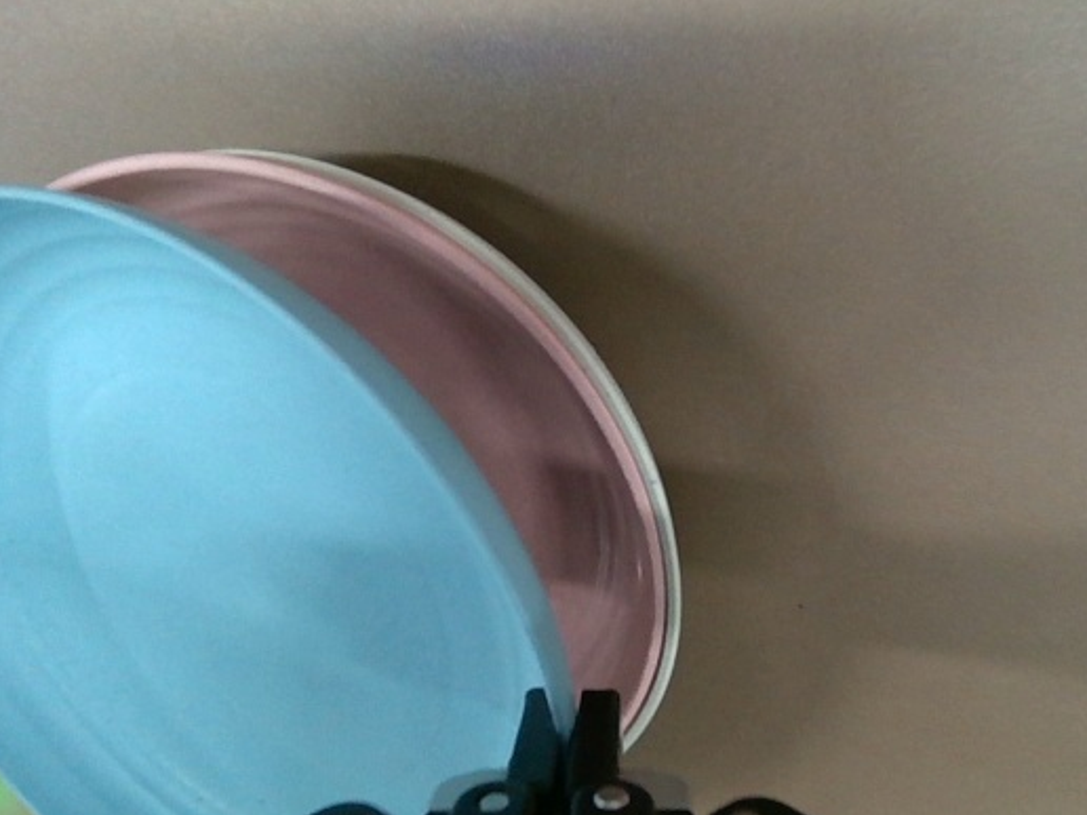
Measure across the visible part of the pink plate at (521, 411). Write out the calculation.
Physical size ≈ 12.9 cm
Edge pixels: (208, 152), (679, 611)
Size in pixels = √((679 − 208)² + (611 − 152)²) = 658 px
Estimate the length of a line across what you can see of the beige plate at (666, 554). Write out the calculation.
Physical size ≈ 12.9 cm
Edge pixels: (209, 151), (679, 611)
Size in pixels = √((679 − 209)² + (611 − 151)²) = 658 px
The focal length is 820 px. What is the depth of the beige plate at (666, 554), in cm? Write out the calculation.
Distance from the camera = focal length × physical size ÷ size in pixels = 820 × 12.9 ÷ 658 = 16.1 cm
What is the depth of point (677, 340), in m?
0.190
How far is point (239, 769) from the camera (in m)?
0.199
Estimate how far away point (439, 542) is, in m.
0.157
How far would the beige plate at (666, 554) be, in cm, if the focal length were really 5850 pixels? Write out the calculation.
Distance from the camera = focal length × physical size ÷ size in pixels = 5850 × 12.9 ÷ 658 = 114.7 cm
